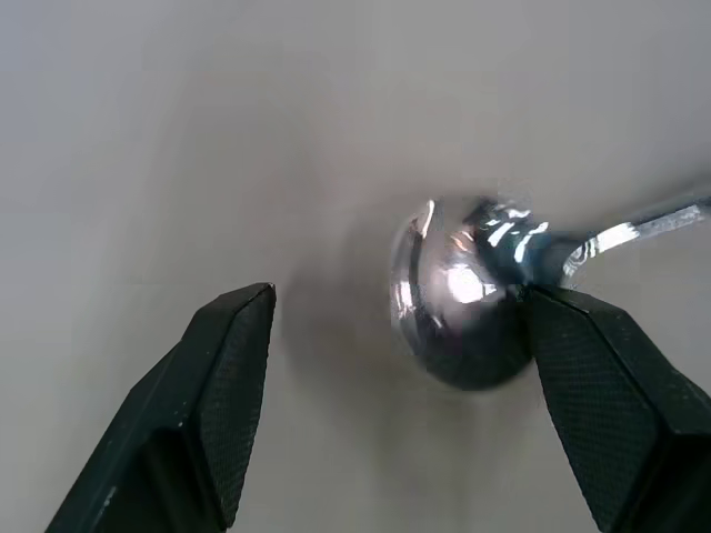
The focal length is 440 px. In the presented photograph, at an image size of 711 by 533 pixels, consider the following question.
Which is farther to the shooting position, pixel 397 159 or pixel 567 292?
pixel 397 159

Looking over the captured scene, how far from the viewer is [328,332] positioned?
103 millimetres

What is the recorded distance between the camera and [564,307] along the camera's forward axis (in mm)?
80

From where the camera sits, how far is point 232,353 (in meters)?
0.071

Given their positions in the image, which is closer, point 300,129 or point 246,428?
point 246,428

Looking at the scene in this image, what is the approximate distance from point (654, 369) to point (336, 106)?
0.298 feet

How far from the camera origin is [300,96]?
0.116 m

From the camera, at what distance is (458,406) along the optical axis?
10.1 centimetres

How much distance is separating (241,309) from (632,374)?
0.064 meters

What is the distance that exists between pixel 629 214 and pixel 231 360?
0.297ft

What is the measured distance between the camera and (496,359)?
0.096m

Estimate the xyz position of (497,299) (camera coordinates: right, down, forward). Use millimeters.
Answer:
(30, 7, 96)

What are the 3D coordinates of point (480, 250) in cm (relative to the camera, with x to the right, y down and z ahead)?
(2.7, -0.4, 9.7)

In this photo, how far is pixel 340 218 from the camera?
0.351ft

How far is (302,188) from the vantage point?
110 millimetres

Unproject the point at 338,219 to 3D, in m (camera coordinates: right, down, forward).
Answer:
(-0.004, -0.012, 0.107)

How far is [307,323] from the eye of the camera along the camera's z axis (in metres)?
0.104

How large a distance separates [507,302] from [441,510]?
4.8 centimetres

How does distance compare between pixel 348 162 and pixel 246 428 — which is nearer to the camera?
pixel 246 428

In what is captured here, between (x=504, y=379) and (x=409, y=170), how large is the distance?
0.054m
